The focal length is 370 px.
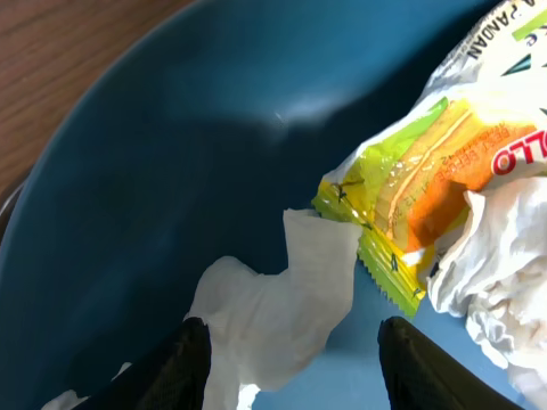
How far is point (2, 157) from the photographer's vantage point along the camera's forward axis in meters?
0.16

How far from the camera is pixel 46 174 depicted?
3.78 inches

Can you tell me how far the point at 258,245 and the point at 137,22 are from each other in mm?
106

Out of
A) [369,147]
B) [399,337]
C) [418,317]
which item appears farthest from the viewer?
[418,317]

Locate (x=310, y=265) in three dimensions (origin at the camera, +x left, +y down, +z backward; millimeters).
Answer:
(-10, 17, -101)

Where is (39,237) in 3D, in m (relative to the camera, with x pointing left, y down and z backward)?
(0.061, 0.008, -0.099)

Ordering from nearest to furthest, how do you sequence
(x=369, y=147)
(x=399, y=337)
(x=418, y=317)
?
(x=399, y=337) → (x=369, y=147) → (x=418, y=317)

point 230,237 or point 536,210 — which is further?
point 230,237

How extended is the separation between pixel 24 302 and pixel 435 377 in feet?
0.33

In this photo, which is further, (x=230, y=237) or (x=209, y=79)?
(x=230, y=237)

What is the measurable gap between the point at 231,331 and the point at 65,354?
4.8cm

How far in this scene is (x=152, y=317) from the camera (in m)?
0.13

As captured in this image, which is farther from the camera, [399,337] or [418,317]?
[418,317]

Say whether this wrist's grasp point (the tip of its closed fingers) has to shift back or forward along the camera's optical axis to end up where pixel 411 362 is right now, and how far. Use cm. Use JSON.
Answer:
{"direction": "back", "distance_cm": 2.4}

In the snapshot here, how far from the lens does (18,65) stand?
159 millimetres

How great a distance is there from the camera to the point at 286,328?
4.03 inches

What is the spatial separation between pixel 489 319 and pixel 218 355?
0.08 m

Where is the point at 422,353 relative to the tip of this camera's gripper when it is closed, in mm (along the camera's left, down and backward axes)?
(-25, -5, 25)

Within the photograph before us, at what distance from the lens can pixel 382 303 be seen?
0.427 ft

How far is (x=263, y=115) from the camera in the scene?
0.415 feet

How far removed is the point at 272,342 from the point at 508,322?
63 mm

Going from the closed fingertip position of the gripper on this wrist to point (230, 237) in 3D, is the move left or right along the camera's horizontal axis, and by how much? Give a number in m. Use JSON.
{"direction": "left", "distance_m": 0.019}

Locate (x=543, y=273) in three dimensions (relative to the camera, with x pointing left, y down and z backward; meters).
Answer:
(-0.068, 0.017, -0.089)

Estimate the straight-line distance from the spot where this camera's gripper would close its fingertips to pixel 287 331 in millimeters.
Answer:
7

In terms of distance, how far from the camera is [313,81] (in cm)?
11.9

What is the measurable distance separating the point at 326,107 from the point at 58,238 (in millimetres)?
90

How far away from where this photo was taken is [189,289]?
0.14m
